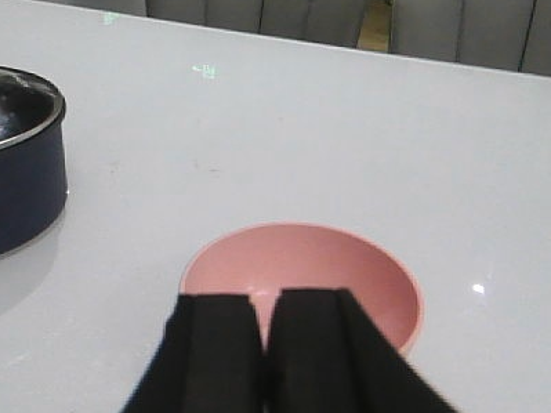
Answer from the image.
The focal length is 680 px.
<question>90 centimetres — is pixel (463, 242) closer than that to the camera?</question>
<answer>Yes</answer>
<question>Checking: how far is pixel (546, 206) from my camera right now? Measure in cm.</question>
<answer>Somewhere near 59.0 centimetres.</answer>
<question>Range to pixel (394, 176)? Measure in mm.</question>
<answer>Maybe 621 millimetres.</answer>
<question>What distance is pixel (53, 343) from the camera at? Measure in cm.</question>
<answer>Depth: 41.7 centimetres.</answer>
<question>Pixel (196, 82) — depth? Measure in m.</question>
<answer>About 0.793 metres.</answer>
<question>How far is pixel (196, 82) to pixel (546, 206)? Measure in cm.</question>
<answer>About 40.8 centimetres, straight-line.</answer>
